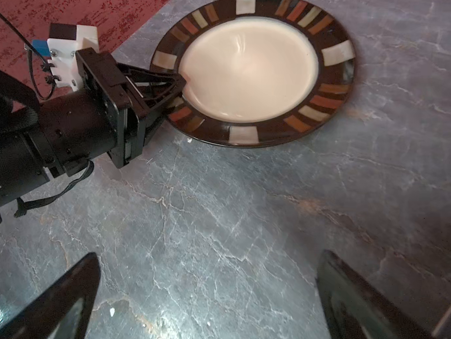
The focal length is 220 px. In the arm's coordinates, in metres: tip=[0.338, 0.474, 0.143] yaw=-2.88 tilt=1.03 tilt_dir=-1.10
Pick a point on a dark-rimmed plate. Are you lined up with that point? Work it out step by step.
Dark-rimmed plate: at (299, 14)
Where the gripper would land, going straight down: (249, 272)
Error right in the picture ≈ 0.096 m
Error up in the picture ≈ 0.257 m
Picture right, in the arm's axes = (cos(yaw), sin(yaw)) = (cos(-2.88), sin(-2.88)) = (-0.966, -0.259)
Picture up, in the arm's axes = (-sin(yaw), cos(yaw)) = (0.259, -0.966)
Move = error right × picture right + error up × picture up = 0.096 × (-0.966, -0.259) + 0.257 × (0.259, -0.966) = (-0.026, -0.273) m
New position = tip + move = (0.338, 0.474) + (-0.026, -0.273) = (0.312, 0.201) m
Length of the move = √((-0.026)² + (-0.273)²) = 0.274 m
Lined up (within 0.02 m)? 0.274 ≥ 0.02, so no
